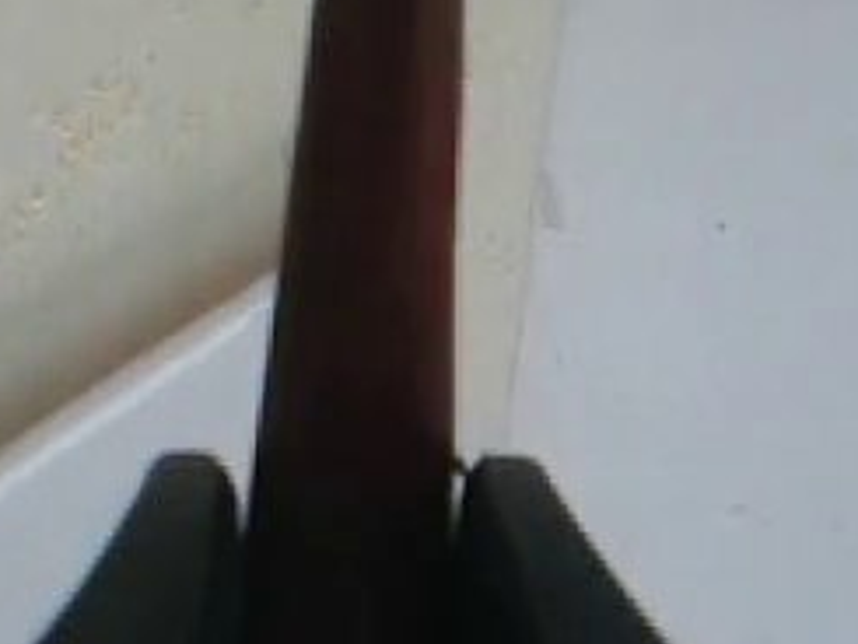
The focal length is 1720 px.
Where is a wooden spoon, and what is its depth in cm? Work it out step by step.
Location: (355, 467)
Endpoints: (297, 154), (457, 165)
Span in the image = sqrt((457 - 297)**2 + (165 - 154)**2) = 160 px
Physical span ~ 1.1 cm
Distance = focal length * physical span / span in the image = 1720 * 1.1 / 160 = 11.8 cm
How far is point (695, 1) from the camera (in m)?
0.53
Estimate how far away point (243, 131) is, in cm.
43.3
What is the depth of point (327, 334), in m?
0.11
